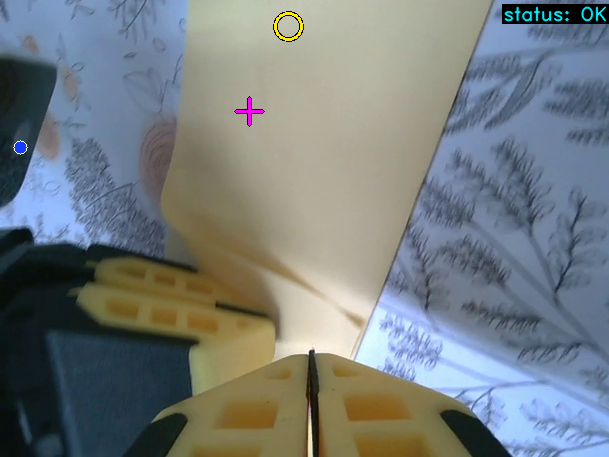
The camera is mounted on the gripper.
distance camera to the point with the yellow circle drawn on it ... 10.6 cm
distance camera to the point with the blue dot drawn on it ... 10.5 cm
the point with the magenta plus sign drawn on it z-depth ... 12.1 cm
